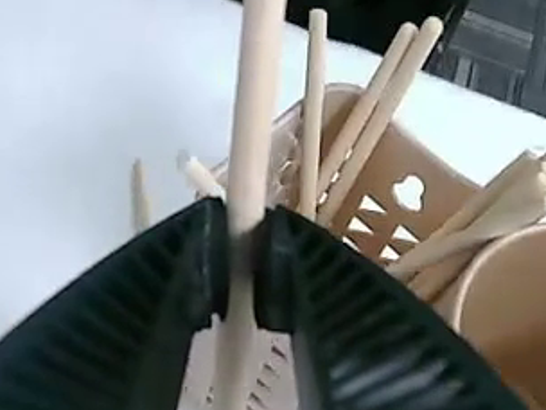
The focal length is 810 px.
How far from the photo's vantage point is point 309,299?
0.111 metres

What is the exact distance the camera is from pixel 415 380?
0.313 feet

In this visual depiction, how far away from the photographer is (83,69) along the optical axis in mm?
433

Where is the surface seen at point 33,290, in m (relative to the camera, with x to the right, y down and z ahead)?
(-0.107, 0.038, 0.371)

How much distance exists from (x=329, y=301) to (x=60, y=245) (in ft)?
0.962

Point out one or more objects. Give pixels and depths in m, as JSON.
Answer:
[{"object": "basket", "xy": [388, 218], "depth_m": 0.268}]

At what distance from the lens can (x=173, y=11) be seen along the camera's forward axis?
46.2cm

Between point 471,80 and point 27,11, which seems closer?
point 27,11

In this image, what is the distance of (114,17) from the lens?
45.4 centimetres

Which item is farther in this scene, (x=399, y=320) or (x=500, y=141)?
(x=500, y=141)

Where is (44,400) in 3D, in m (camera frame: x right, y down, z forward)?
(-0.025, 0.021, 0.090)

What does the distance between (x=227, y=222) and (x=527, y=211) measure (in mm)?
100

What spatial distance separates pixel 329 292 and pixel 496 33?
1.435 metres

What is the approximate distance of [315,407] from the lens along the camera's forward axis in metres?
0.098

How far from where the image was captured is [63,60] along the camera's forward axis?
1.424ft

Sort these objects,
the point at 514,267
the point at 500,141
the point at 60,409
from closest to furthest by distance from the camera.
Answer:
the point at 60,409, the point at 514,267, the point at 500,141

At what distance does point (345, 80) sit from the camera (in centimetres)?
45.8

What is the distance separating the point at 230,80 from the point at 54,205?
119 mm
